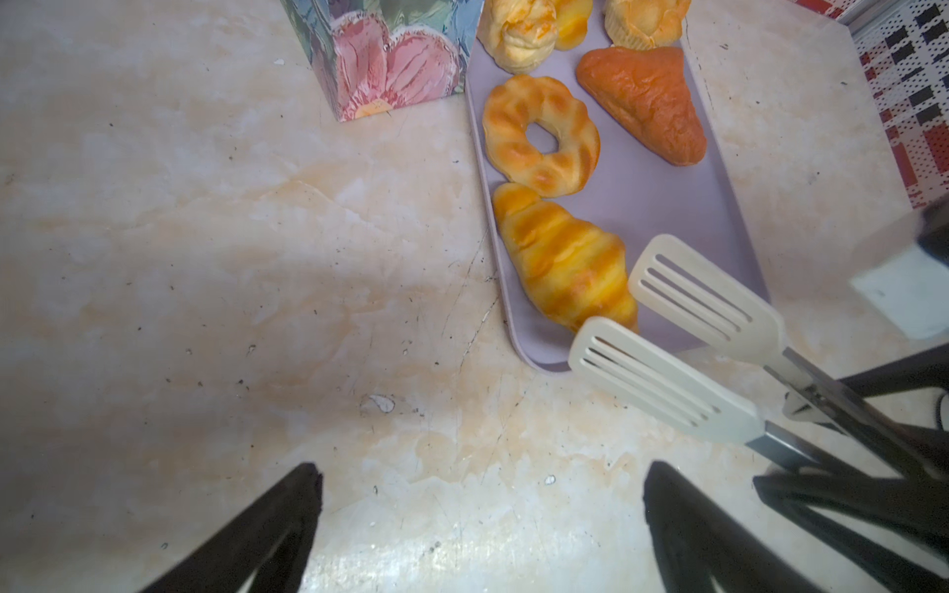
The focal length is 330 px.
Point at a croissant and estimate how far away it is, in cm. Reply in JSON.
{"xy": [565, 261], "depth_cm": 22.7}
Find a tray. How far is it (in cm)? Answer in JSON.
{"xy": [667, 205], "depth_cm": 32.4}
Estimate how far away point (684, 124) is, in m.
0.308
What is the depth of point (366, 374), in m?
0.216
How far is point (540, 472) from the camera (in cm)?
23.2
